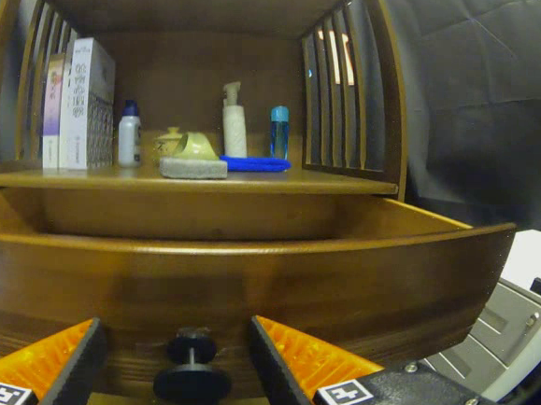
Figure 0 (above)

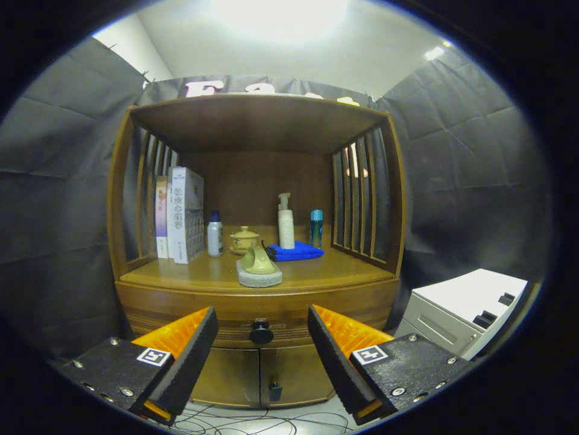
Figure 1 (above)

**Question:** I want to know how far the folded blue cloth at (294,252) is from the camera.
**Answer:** approximately 48.5 centimetres

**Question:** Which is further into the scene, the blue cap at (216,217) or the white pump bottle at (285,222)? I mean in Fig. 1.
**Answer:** the white pump bottle

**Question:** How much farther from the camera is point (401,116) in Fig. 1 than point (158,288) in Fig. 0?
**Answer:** 91.3 centimetres

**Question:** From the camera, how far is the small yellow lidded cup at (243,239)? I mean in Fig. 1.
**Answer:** approximately 50.0 centimetres

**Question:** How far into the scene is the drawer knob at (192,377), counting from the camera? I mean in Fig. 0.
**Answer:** approximately 11.0 centimetres

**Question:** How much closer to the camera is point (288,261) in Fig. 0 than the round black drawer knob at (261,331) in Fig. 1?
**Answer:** 9.3 centimetres

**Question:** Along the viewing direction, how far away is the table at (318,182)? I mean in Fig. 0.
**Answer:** approximately 37.7 centimetres

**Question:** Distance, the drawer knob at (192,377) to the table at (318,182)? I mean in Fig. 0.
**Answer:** approximately 30.4 centimetres

